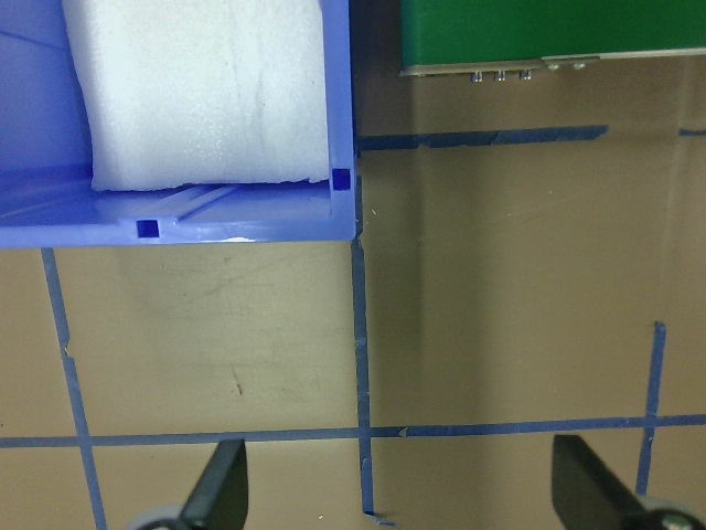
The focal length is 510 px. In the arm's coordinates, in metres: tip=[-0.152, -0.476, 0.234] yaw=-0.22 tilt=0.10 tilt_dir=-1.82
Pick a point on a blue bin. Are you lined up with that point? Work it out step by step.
Blue bin: at (50, 207)
Where the gripper would land: (374, 273)
Gap right in the image ≈ -0.194 m
Gap up in the image ≈ 0.065 m
Image right, in the arm's axes = (cos(yaw), sin(yaw)) = (cos(-0.22), sin(-0.22)) = (0.976, -0.218)
Image up, in the arm's axes = (-sin(yaw), cos(yaw)) = (0.218, 0.976)
Move = gap right × image right + gap up × image up = -0.194 × (0.976, -0.218) + 0.065 × (0.218, 0.976) = (-0.175, 0.106) m
New position = tip + move = (-0.152, -0.476) + (-0.175, 0.106) = (-0.327, -0.370) m
Distance to move = √((-0.175)² + 0.106²) = 0.205 m
Lined up (within 0.02 m)? 0.205 ≥ 0.02, so no
